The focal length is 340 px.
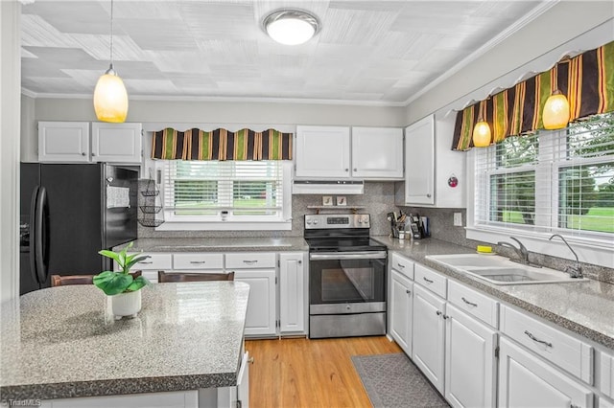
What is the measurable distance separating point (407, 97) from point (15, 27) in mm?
3099

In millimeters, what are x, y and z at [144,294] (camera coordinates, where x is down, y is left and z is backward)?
(436, 782, -1642)

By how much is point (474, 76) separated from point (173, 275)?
2.51 metres

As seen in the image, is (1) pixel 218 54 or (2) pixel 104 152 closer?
(1) pixel 218 54

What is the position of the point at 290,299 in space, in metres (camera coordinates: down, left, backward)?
(0.89, 0.16, -3.17)

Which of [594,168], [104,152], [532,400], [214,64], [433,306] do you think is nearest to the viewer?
[532,400]

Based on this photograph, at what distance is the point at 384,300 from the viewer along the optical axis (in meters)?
3.20

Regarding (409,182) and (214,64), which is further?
(409,182)

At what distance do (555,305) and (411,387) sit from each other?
4.49ft

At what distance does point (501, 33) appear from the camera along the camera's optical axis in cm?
216

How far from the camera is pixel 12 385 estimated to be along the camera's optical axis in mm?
858

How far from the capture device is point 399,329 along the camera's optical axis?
292 centimetres

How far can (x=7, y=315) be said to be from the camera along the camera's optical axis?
1311 millimetres

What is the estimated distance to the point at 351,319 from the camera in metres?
3.17

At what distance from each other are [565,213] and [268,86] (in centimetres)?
252

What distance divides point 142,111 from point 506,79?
322 centimetres

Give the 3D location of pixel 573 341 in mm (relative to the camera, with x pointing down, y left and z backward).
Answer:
(499, -966, -1239)

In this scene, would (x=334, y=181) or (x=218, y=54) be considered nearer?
(x=218, y=54)

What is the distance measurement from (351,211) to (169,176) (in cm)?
202

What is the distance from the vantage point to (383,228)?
389 centimetres

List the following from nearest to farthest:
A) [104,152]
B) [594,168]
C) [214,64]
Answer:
[594,168] < [214,64] < [104,152]

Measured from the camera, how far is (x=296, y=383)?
245 centimetres

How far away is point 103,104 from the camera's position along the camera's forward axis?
157cm
